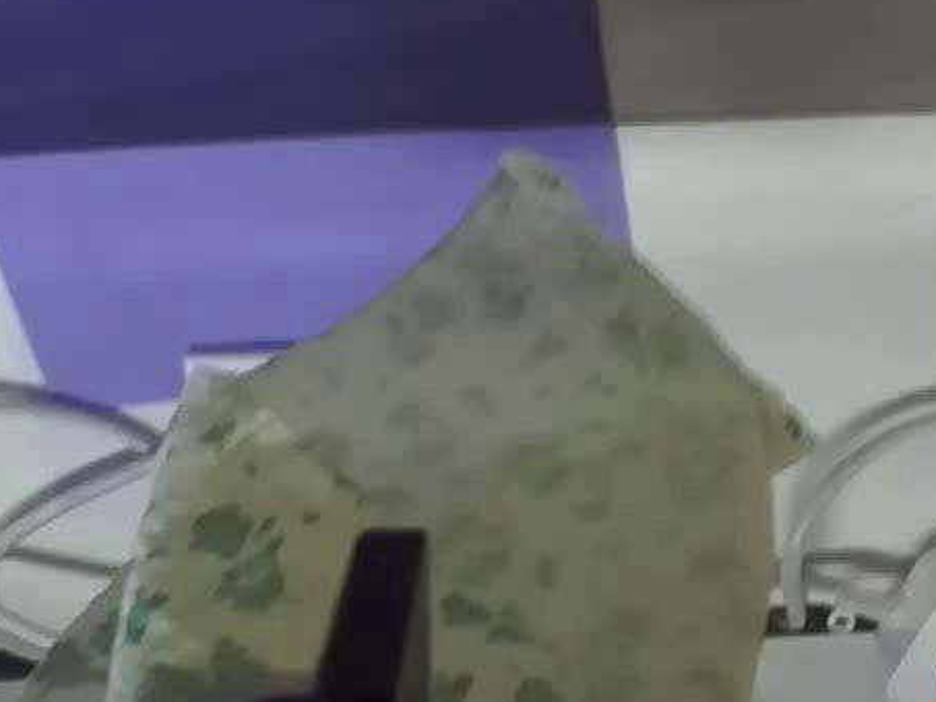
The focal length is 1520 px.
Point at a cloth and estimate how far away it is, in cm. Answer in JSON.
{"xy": [554, 477], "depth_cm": 38.1}
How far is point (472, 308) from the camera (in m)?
0.427
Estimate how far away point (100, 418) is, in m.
0.673
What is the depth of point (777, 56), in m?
0.581
